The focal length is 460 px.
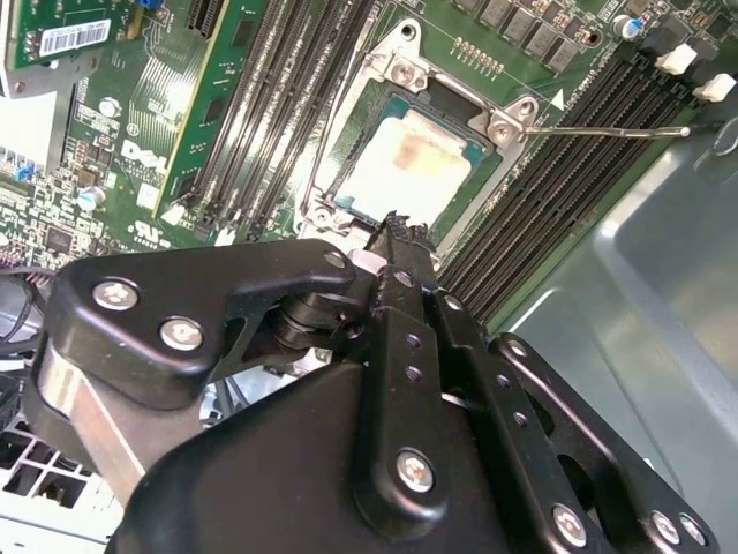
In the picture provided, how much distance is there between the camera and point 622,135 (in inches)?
7.28

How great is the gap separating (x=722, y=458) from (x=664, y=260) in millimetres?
77

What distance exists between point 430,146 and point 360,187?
3.4cm

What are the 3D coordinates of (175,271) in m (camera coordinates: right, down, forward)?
(-0.034, -0.001, 0.082)

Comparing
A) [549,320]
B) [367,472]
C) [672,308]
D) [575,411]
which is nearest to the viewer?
[367,472]

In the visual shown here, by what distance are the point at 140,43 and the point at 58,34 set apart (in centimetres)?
5.6

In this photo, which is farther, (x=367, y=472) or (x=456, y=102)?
(x=456, y=102)

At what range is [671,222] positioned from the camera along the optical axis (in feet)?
0.59

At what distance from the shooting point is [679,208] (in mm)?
180

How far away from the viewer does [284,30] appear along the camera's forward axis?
16.8 centimetres

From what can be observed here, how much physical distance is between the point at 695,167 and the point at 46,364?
0.22m

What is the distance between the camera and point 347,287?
0.11m

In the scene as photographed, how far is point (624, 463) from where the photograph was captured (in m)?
0.09

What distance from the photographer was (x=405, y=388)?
7.8cm

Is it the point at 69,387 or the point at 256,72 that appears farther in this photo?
the point at 256,72

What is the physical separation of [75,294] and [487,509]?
0.07 m

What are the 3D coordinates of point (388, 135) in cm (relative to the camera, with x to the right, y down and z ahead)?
(0.8, -5.6, 18.3)

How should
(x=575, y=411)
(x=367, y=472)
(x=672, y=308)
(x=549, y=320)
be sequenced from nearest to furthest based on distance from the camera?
1. (x=367, y=472)
2. (x=575, y=411)
3. (x=672, y=308)
4. (x=549, y=320)

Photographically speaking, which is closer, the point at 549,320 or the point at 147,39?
the point at 147,39

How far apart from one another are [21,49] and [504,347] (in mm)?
142

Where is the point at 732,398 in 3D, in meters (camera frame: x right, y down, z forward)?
(0.107, 0.036, 0.133)

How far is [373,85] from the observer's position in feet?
0.59

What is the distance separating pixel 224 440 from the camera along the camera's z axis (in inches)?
2.40
